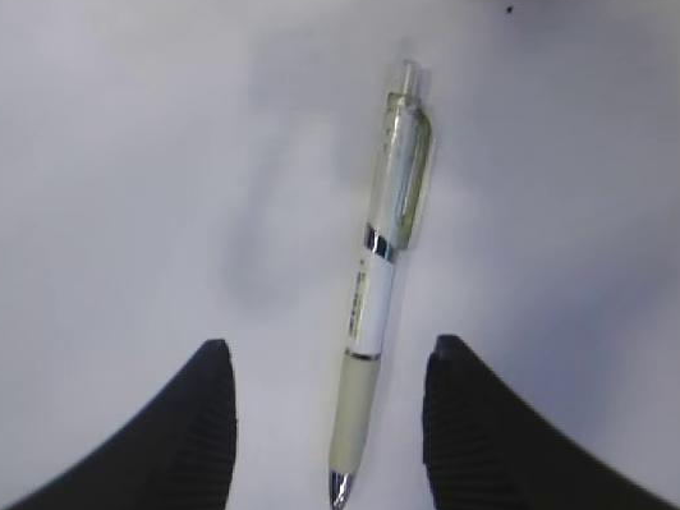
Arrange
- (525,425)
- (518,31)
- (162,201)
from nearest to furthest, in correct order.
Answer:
(525,425) → (518,31) → (162,201)

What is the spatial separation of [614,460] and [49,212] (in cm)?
21.1

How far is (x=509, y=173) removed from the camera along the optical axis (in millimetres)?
204

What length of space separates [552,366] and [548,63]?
0.098 meters

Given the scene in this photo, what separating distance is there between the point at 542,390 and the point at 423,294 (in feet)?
0.161

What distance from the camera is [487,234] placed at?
207mm

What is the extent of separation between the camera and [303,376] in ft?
0.721

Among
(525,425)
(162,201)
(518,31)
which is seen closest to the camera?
(525,425)

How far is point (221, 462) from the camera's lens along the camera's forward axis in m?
0.107

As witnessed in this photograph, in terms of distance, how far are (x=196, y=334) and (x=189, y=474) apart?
0.459 ft

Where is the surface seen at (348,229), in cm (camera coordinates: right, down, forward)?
(0.3, -0.9, 21.2)

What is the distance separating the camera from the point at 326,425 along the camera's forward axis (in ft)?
0.723

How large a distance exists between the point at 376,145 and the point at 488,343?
76 mm

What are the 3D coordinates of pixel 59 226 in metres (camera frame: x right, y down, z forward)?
(-0.101, -0.010, 0.226)

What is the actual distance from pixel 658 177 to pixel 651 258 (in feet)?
0.085

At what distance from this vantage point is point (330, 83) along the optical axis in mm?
208

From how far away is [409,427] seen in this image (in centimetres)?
21.7

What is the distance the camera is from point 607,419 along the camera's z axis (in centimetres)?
20.8

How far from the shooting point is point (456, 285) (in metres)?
0.210

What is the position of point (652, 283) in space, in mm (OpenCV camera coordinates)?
(99, 9, 202)

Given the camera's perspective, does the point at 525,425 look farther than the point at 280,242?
No

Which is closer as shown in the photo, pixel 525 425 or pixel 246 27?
pixel 525 425

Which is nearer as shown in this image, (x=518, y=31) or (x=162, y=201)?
(x=518, y=31)
